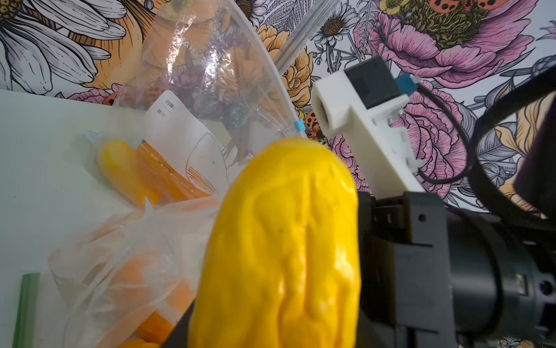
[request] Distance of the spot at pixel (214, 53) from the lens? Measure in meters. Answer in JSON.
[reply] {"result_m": 0.282}
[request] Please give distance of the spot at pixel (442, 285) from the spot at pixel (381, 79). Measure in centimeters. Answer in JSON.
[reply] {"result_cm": 10.5}
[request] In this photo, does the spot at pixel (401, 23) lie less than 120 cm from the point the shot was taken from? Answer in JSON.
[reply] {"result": true}
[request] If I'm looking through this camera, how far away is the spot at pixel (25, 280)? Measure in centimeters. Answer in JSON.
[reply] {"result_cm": 23.4}
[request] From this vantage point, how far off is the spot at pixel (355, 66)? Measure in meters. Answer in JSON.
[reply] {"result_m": 0.136}
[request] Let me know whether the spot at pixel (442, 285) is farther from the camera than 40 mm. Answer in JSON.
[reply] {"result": true}
